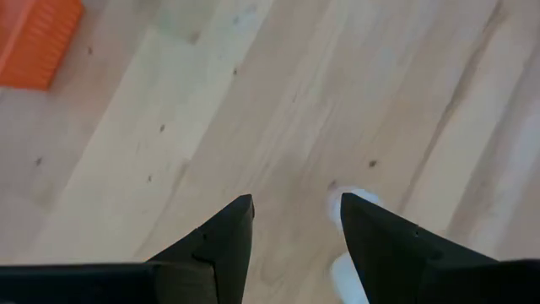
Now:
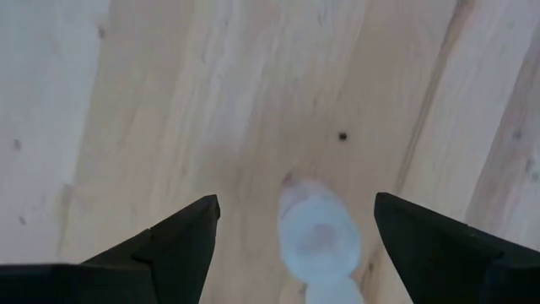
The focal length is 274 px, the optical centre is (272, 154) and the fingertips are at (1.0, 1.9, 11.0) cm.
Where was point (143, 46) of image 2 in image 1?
[258, 85]
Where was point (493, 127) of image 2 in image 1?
[468, 176]
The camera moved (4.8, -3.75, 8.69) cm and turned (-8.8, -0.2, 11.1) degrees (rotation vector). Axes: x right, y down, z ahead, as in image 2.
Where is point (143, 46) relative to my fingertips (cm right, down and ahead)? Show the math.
Match in image 1: (258, 85)
Lens distortion: small
With the camera's turn undone = (258, 85) rotated by (8.8, 0.2, -11.1) degrees = (240, 43)
Parallax in x = 240 − 143 = 97 px
Pixels from centre = 240 − 272 = -32 px
Depth = (focal length × move right − pixels from centre × move ahead) / parallax = (274 × 4.8 − (-32) × 8.69) / 97 = (1315.2 − (-278.08)) / 97 = 1593.28 / 97 = 16.4 cm
Right of the camera ≈ -7.9 cm
Down from the camera ≈ -6.6 cm
From the fingertips = (right, down, depth) − fingertips = (-7.9, -6.6, 16.4) − (1.0, 1.9, 11.0) = (-8.9, -8.5, 5.4) cm
If I closed now, would that point be between the fingertips? no
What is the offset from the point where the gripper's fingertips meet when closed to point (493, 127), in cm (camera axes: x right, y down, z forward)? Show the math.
Match in image 1: (468, 176)
Lens distortion: small
With the camera's turn undone = (468, 176) rotated by (8.8, 0.2, -11.1) degrees = (468, 95)
Parallax in y = 95 − 127 = -32 px
Pixels from centre = 95 − 154 = -59 px
Depth = (focal length × move down − pixels from centre × move ahead) / parallax = (274 × (-3.75) − (-59) × 8.69) / (-32) = (-1027.5 − (-512.71)) / (-32) = -514.79 / (-32) = 16.1 cm
Right of the camera ≈ 13.1 cm
Down from the camera ≈ -1.7 cm
From the fingertips = (right, down, depth) − fingertips = (13.1, -1.7, 16.1) − (1.0, 1.9, 11.0) = (12.1, -3.6, 5.1) cm
If I closed now, would that point be between the fingertips? no
